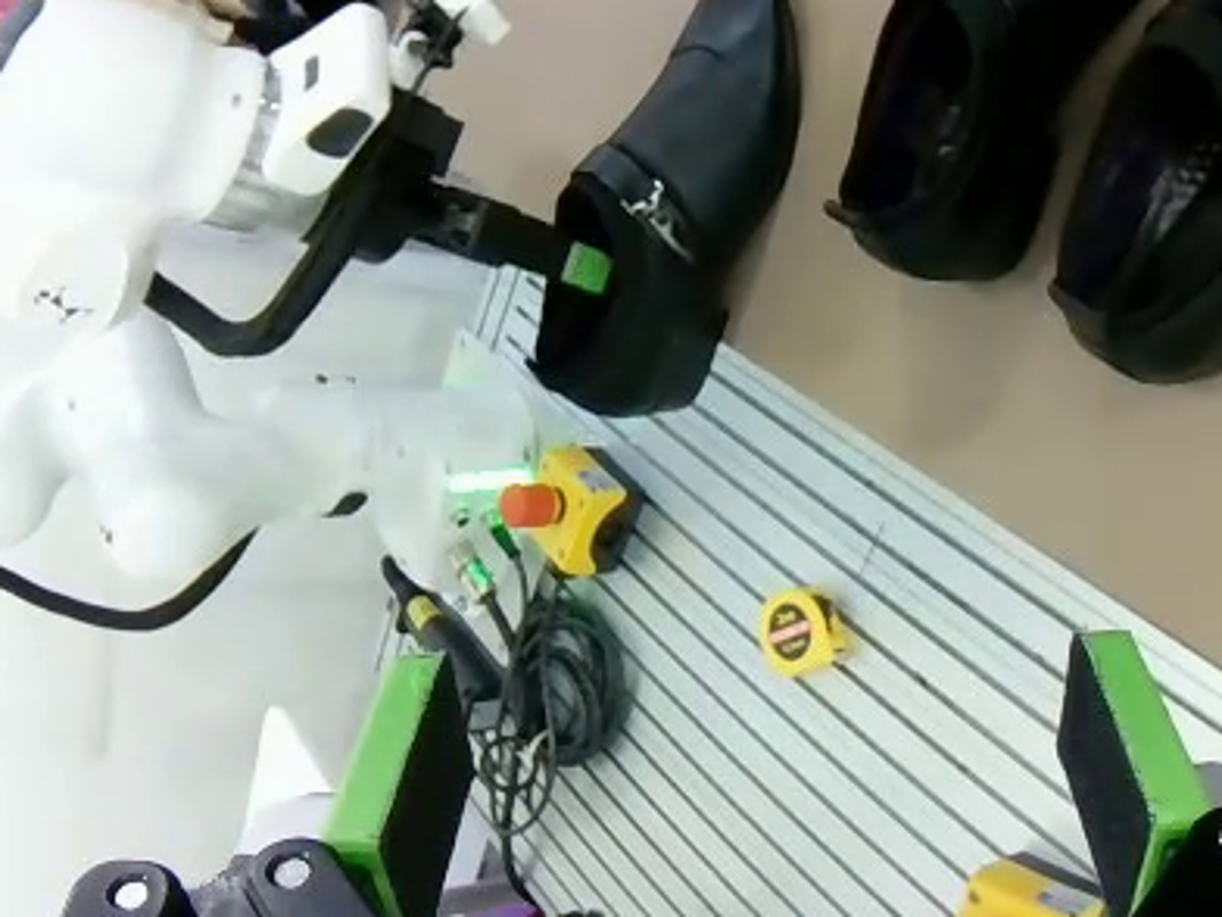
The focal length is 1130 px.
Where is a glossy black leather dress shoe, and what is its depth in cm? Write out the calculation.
Location: (687, 179)
Edge pixels: (592, 152), (763, 220)
Apparent size = sqrt((763 - 592)^2 + (220 - 152)^2) = 184 px
True size: about 10.3 cm
Depth = focal length * true size / apparent size = 1130 * 10.3 / 184 = 63.3 cm
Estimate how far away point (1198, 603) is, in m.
0.450
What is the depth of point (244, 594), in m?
2.043
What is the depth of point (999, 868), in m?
0.601
